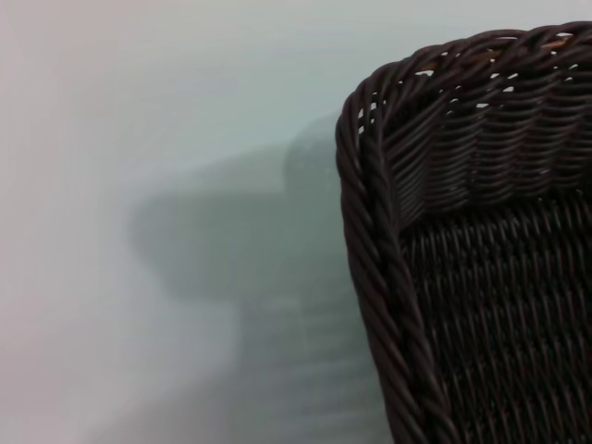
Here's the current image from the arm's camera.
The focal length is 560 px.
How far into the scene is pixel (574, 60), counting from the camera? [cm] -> 20.8 cm
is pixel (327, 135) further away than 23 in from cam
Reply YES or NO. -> NO
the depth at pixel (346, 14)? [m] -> 0.319 m
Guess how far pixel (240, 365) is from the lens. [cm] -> 24.9 cm
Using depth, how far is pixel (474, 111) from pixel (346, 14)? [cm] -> 13.5 cm
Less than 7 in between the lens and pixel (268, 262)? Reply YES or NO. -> NO
